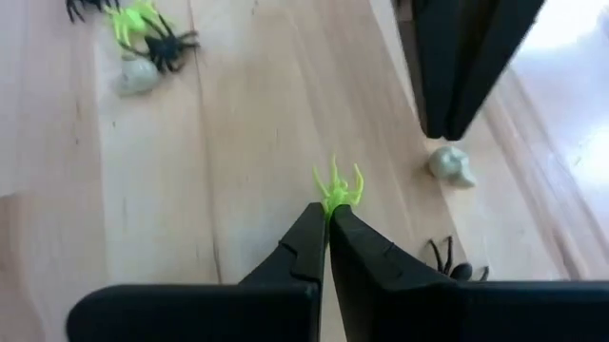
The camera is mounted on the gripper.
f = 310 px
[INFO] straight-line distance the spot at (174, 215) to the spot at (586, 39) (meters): 0.211
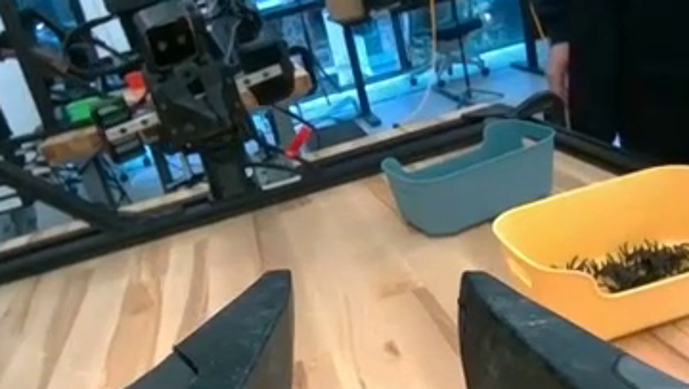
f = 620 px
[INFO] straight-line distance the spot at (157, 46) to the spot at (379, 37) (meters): 3.055
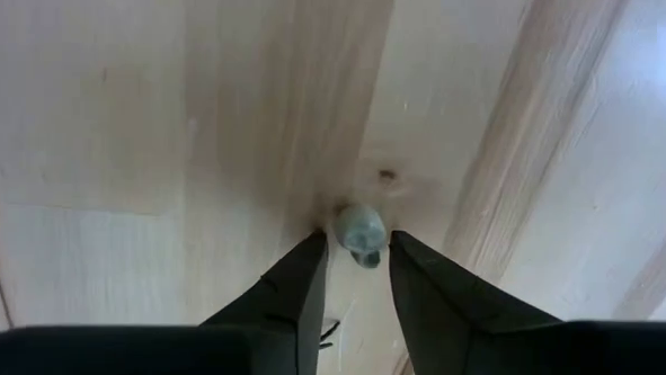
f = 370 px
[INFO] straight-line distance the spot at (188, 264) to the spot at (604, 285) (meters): 0.141
